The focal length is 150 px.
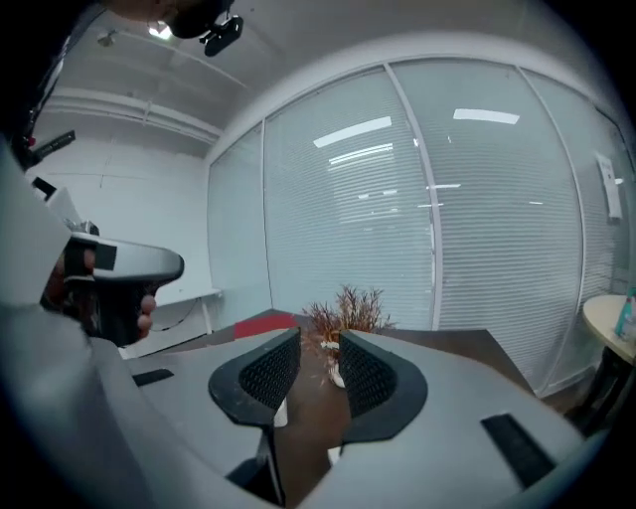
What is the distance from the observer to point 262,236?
108.4 centimetres

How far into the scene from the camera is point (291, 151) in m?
0.91

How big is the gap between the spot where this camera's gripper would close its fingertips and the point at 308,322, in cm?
73.1

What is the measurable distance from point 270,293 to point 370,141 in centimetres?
118.1

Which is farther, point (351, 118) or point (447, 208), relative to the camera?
point (351, 118)

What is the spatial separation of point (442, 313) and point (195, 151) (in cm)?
289.5

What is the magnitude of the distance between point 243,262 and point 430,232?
1331 mm

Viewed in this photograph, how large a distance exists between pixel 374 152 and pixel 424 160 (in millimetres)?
257

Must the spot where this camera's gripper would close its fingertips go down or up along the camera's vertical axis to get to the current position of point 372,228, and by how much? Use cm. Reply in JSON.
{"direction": "up", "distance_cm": 18.2}

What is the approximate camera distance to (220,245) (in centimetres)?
141.0

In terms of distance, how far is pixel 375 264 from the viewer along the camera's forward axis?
0.72m

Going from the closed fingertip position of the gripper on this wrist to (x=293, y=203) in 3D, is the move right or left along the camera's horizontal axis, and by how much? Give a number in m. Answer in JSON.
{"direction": "left", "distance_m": 0.154}

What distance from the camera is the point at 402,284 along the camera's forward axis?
0.66 m

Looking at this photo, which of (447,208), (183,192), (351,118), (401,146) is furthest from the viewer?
(183,192)

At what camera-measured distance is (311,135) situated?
834mm

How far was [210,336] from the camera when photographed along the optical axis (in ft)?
1.88

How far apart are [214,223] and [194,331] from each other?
1.26 meters

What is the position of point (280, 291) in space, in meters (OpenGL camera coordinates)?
(-0.270, -0.269, -1.036)

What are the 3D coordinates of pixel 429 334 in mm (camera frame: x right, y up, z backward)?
(454, -329, -487)

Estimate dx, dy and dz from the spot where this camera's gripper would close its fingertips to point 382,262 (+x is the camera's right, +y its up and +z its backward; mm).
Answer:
(317, 10, -594)

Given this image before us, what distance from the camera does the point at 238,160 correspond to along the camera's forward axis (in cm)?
121.2

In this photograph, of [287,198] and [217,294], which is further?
[217,294]

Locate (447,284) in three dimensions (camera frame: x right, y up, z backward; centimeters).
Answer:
(58.3, -13.9, -54.9)

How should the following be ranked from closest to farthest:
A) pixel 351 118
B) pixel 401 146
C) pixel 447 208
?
pixel 447 208 < pixel 401 146 < pixel 351 118

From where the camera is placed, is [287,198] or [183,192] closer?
[287,198]

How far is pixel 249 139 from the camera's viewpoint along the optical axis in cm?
112.9

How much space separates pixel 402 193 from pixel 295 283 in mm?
805
